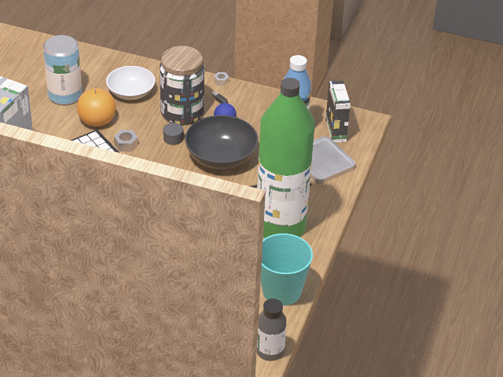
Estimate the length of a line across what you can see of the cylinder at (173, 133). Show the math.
True span: about 4.2 cm
Endpoints: (173, 122), (173, 144)
Span in the image = 144 - 122 = 22 px
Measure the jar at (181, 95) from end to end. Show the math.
True span: about 14.6 cm
Endpoints: (181, 45), (181, 123)
Span in the image = 123 - 45 = 78 px
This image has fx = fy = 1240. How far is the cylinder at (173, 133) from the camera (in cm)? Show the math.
Distance from the camera = focal length * true span / span in the image = 1240 * 4.2 / 22 = 236.7 cm
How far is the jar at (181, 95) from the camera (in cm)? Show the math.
Distance from the camera = focal length * true span / span in the image = 1240 * 14.6 / 78 = 232.1 cm
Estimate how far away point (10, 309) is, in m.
1.689
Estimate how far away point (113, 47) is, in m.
3.828
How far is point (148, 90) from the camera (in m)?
2.379
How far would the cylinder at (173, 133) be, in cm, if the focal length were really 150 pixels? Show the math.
Distance from the camera = focal length * true span / span in the image = 150 * 4.2 / 22 = 28.6 cm
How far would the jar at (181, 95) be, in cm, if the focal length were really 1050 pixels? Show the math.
Distance from the camera = focal length * true span / span in the image = 1050 * 14.6 / 78 = 196.5 cm
